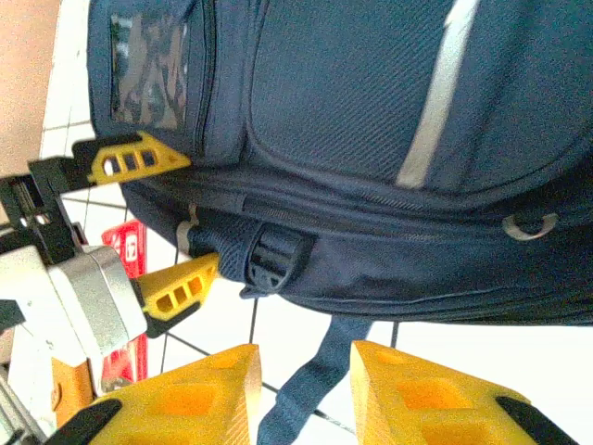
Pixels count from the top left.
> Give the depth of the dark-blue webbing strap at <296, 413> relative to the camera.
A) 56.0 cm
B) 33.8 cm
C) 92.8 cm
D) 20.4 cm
D)
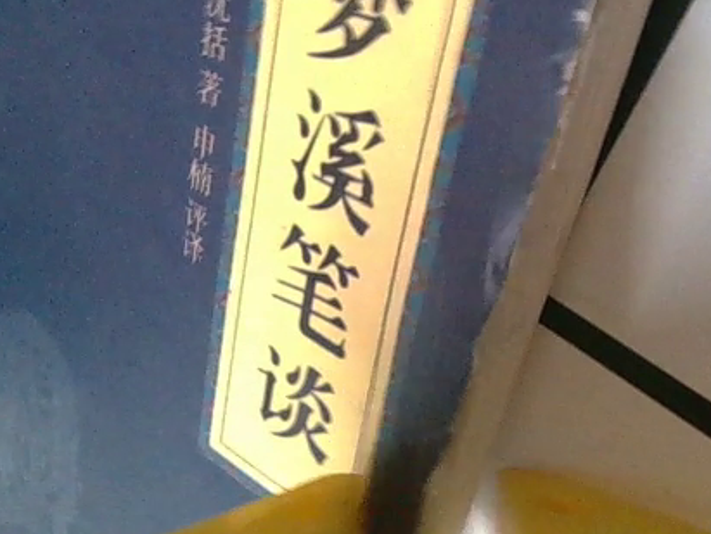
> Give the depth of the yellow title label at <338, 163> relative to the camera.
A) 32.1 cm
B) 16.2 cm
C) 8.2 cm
C)
